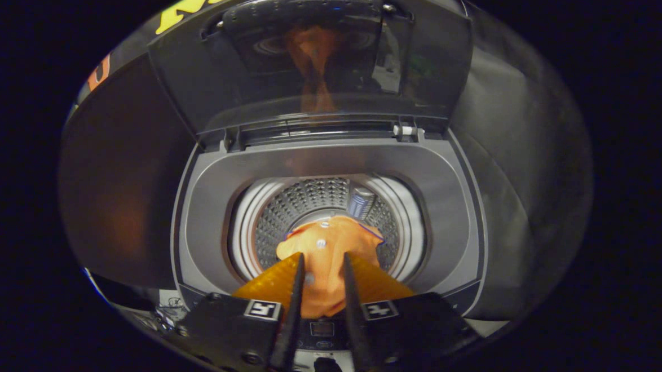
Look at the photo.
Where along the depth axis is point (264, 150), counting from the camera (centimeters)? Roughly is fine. 21 cm
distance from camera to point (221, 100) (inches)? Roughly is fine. 7 in
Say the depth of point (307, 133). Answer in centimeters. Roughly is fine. 22 cm
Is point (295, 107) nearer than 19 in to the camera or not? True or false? true
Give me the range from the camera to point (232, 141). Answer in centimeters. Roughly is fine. 22 cm
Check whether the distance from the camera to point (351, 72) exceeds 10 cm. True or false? true
